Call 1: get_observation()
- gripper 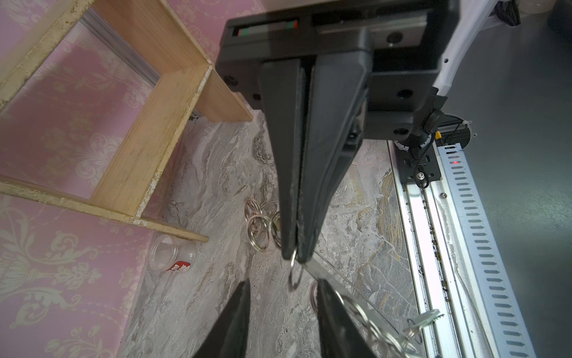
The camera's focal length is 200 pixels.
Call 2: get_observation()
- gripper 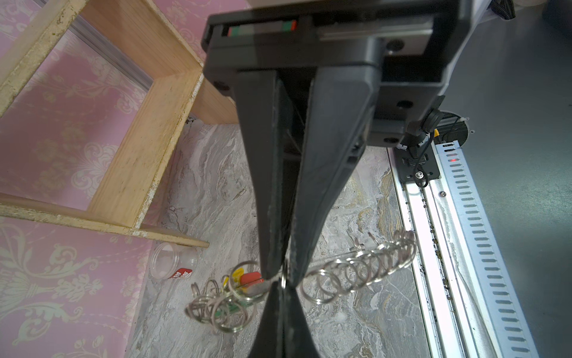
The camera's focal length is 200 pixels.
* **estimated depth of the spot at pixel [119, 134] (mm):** 624
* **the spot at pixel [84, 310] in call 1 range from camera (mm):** 499
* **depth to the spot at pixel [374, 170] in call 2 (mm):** 457
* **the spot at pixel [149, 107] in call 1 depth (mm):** 543
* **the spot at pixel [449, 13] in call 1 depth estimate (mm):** 71
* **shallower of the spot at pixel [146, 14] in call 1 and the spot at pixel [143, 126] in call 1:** spot at pixel [146, 14] in call 1
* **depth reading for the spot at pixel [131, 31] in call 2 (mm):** 447
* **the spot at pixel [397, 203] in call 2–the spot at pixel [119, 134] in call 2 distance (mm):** 794
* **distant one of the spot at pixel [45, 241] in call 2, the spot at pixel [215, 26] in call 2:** spot at pixel [45, 241] in call 2
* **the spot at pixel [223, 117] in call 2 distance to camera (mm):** 688
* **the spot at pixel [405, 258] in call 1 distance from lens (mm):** 373
